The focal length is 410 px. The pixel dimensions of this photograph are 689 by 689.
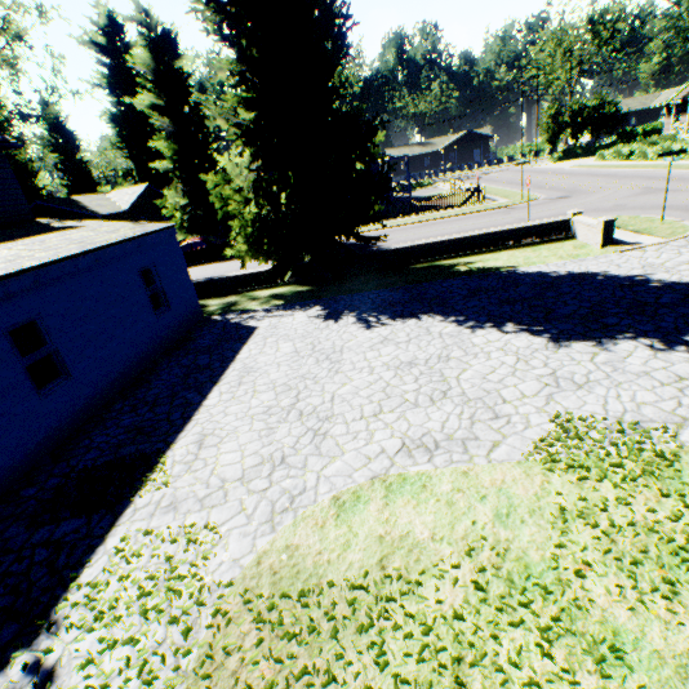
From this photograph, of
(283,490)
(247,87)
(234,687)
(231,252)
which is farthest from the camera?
(231,252)

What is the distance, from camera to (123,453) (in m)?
7.76

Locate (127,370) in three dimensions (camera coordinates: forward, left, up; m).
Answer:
(11.10, 5.89, -0.75)

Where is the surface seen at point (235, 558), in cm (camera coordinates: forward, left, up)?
(499, 136, -268)

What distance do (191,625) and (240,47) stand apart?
52.6 feet

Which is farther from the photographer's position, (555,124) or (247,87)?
(555,124)

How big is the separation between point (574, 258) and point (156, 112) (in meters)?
29.8

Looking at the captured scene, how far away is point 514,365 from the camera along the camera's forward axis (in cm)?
827

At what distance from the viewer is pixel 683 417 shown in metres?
5.99

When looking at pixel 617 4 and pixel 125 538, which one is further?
pixel 617 4

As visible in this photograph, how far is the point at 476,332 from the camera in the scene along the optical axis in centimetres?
1012

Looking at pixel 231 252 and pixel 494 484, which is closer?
pixel 494 484

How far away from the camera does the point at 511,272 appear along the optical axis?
46.5 feet

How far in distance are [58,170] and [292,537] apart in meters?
64.9

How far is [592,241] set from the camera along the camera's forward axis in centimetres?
1548

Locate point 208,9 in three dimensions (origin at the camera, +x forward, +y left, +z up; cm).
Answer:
(1408, 443, 1082)

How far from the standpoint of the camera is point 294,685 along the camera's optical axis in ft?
11.6

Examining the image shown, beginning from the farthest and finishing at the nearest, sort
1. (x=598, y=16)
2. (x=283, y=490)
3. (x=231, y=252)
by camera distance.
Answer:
1. (x=598, y=16)
2. (x=231, y=252)
3. (x=283, y=490)

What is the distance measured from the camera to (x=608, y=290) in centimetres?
1109

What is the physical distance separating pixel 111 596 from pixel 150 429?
4163 mm

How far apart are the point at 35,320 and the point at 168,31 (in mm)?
28174

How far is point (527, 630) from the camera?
3.64 m

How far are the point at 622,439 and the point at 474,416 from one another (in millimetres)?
2077
